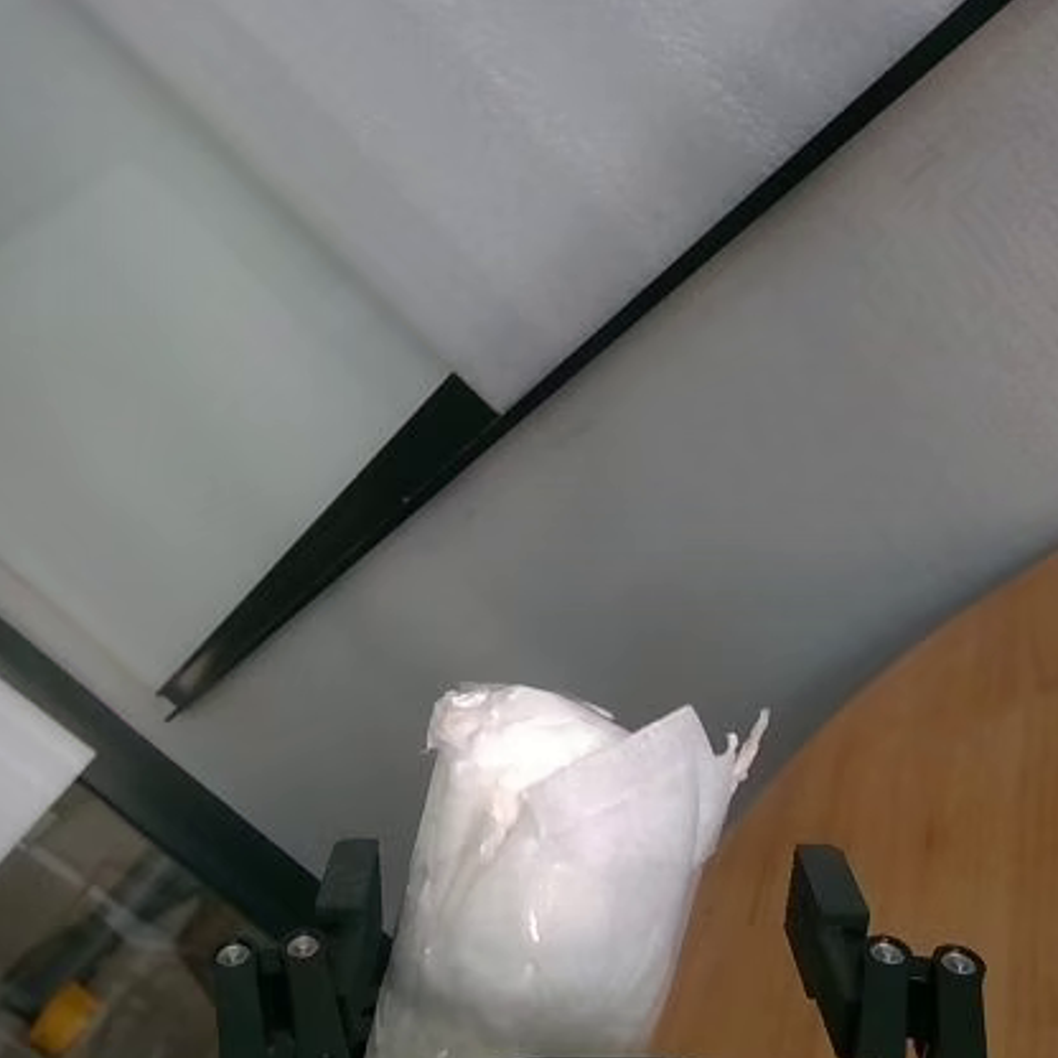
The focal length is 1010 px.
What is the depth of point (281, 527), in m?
1.090
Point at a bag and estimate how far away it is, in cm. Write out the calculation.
Pixel: (545, 883)
Opposite edges: (411, 871), (686, 924)
Size in the image = sqrt((686 - 411)**2 + (924 - 871)**2) = 280 px
True size ~ 4.2 cm
Distance = focal length * true size / size in the image = 1010 * 4.2 / 280 = 15.2 cm
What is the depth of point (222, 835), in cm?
226.5
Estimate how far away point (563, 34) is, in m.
0.469
